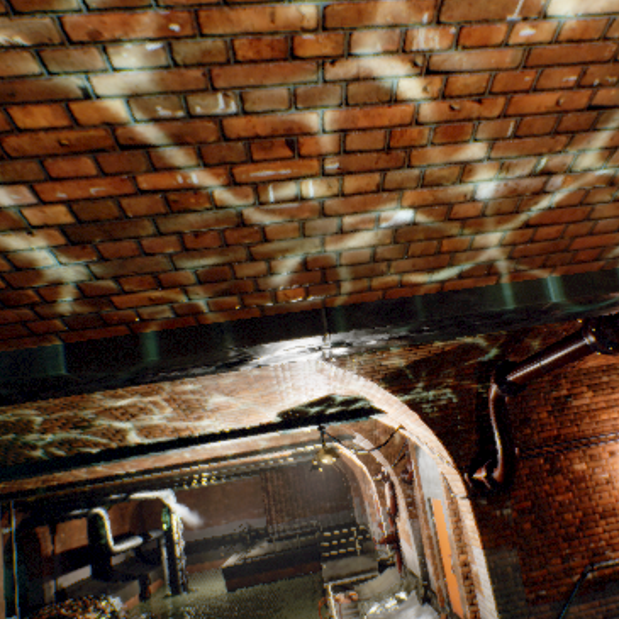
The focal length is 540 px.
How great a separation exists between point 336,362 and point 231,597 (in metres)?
26.0

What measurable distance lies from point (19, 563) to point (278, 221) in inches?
1145

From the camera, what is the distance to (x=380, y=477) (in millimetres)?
15142

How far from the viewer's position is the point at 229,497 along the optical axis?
40.2 metres

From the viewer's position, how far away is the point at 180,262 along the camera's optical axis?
92.5 inches

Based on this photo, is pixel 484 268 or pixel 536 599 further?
pixel 536 599

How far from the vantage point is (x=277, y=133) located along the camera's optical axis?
1821mm

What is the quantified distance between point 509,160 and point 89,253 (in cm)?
165

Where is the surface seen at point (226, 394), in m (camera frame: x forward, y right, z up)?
(6.42, -0.93, -1.01)

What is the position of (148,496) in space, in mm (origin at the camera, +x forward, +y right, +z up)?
(26561, -7566, -9077)

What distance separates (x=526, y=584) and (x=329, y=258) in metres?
6.52

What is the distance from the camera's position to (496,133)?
1928 millimetres

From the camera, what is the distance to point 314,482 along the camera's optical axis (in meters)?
31.0

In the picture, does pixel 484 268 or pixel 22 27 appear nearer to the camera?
pixel 22 27

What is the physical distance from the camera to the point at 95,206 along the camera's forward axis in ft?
6.62

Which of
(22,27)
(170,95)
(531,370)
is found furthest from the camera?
(531,370)

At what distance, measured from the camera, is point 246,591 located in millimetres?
27251

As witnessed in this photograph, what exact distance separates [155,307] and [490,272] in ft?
5.44

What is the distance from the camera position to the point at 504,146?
1993mm

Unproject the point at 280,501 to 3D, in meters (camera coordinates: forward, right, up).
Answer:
(30.68, -1.52, -11.08)

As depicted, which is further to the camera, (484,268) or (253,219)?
(484,268)

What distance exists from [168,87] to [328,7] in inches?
19.4

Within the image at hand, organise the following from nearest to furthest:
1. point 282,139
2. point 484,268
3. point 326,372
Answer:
point 282,139, point 484,268, point 326,372
